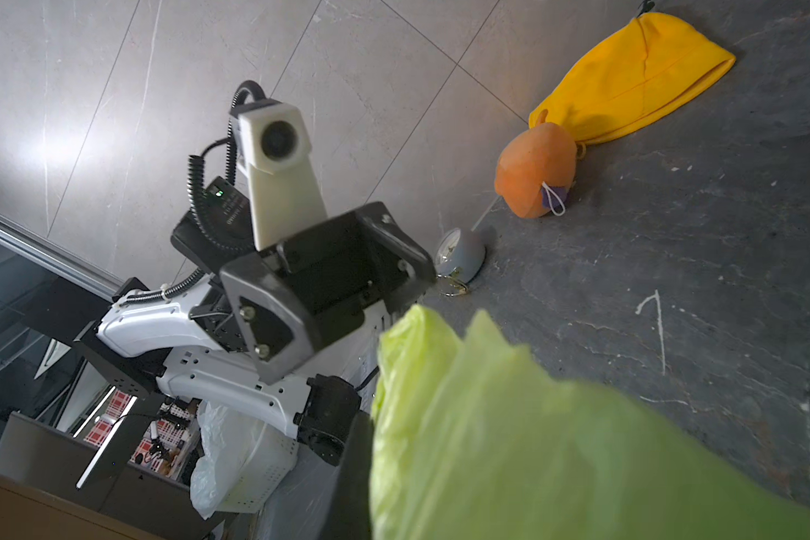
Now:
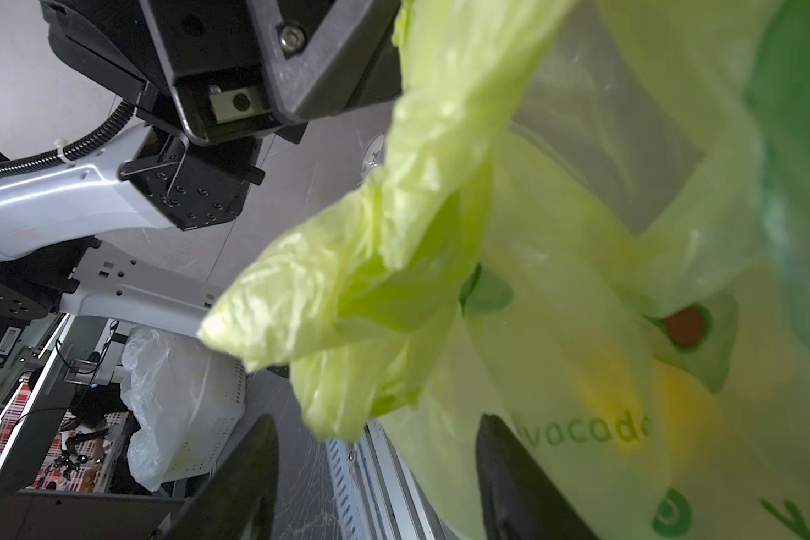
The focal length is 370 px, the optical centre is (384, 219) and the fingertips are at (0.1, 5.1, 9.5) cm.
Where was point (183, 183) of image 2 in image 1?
[226, 328]
